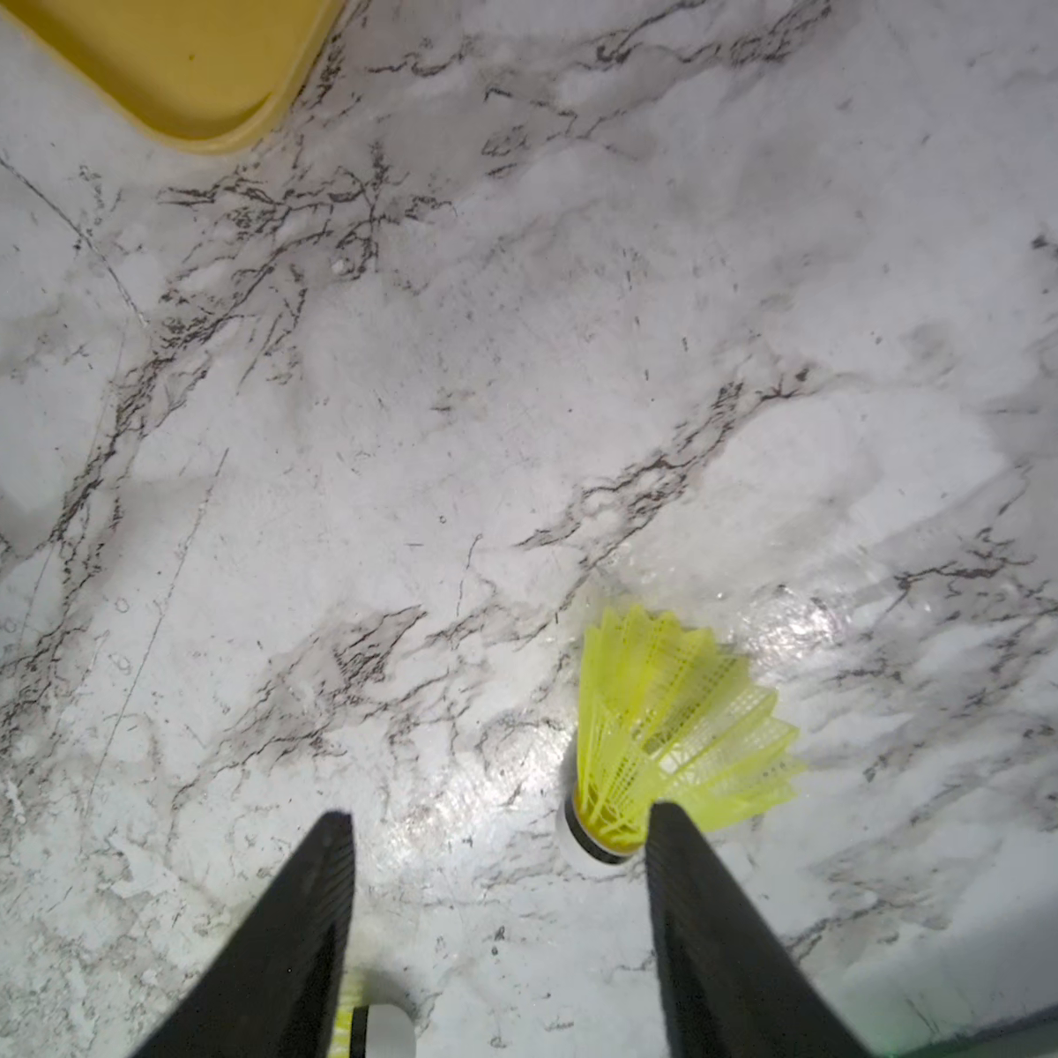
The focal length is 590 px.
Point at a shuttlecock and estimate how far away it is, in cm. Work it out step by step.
Location: (679, 733)
Edge pixels: (578, 730), (798, 761)
Size in pixels = sqrt((798 - 578)^2 + (761 - 730)^2) = 222 px
Actual size: about 7.3 cm
Distance = focal length * actual size / size in pixels = 590 * 7.3 / 222 = 19.4 cm
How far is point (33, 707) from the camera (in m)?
0.24
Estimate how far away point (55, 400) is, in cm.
21.6
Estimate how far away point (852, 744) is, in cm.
18.9
